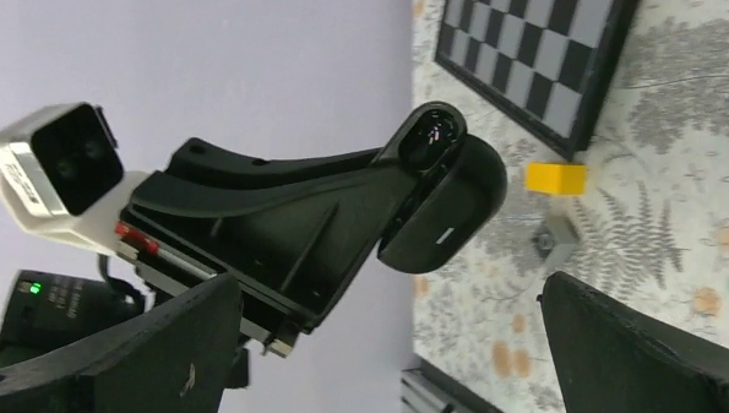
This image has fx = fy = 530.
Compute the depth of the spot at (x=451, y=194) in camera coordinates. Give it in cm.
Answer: 18.9 centimeters.
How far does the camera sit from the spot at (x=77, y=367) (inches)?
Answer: 3.3 inches.
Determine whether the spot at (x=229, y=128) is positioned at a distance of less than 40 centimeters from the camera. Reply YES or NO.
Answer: NO.
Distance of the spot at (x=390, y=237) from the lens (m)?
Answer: 0.213 meters.
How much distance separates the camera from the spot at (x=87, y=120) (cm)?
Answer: 25.3 centimeters.
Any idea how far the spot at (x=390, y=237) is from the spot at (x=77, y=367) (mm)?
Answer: 142 millimeters.
